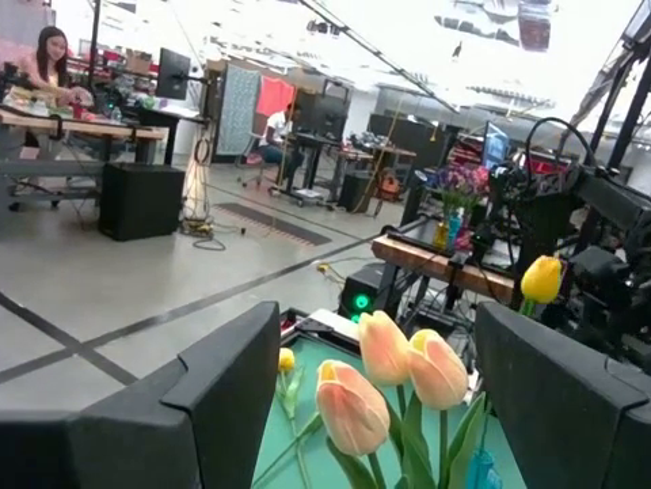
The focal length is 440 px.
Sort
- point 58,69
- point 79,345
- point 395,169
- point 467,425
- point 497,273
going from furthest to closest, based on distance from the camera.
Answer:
point 395,169
point 58,69
point 79,345
point 497,273
point 467,425

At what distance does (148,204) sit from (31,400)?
2.089 metres

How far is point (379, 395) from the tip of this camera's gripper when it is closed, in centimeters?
11.3

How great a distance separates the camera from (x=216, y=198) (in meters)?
5.428

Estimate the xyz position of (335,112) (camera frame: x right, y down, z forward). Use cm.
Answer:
(13.6, -172.6, 575.4)

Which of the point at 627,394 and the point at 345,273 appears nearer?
the point at 627,394

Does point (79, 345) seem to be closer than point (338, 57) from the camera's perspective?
Yes

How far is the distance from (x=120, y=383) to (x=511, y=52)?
16.980 ft

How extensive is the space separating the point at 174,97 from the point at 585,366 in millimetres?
4451

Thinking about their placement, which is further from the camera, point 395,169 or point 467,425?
point 395,169

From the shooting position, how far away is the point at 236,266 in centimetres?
357.3

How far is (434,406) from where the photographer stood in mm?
243

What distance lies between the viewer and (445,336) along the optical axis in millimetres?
2678

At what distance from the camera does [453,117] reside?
5.494m

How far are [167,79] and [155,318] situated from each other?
7.887 ft

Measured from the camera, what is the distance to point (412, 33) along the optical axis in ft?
17.673

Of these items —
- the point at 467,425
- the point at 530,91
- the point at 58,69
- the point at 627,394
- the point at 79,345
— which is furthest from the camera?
the point at 530,91

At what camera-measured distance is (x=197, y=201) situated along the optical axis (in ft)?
14.748

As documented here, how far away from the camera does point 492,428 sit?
69.1 centimetres

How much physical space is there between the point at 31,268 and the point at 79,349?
1.013 m

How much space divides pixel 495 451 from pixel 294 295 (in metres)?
2.700

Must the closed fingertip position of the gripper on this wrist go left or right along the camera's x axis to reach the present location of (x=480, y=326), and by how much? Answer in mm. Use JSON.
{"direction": "right", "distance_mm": 22}

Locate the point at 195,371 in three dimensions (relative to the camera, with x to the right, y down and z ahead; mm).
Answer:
(-20, 20, 70)

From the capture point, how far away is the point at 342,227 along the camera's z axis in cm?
547.6

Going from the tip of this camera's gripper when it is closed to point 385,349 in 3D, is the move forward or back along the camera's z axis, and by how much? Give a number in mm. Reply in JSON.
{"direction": "forward", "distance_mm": 145}

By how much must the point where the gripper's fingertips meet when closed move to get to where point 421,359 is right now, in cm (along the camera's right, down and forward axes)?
(3.8, 4.3, 13.0)

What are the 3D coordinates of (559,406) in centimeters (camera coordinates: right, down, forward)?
(3.9, 2.7, 7.1)
